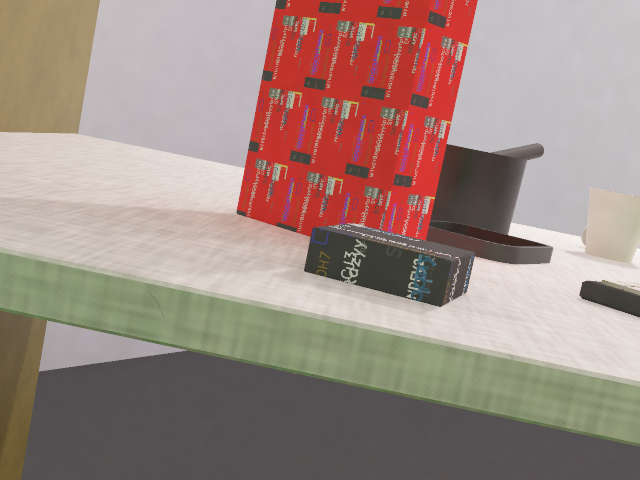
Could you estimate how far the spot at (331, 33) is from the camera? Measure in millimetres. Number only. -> 678
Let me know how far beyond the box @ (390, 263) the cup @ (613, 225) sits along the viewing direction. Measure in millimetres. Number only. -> 534
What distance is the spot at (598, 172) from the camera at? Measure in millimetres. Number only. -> 3886
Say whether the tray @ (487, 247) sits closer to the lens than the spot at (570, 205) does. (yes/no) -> yes
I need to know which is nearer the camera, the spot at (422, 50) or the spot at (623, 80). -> spot at (422, 50)
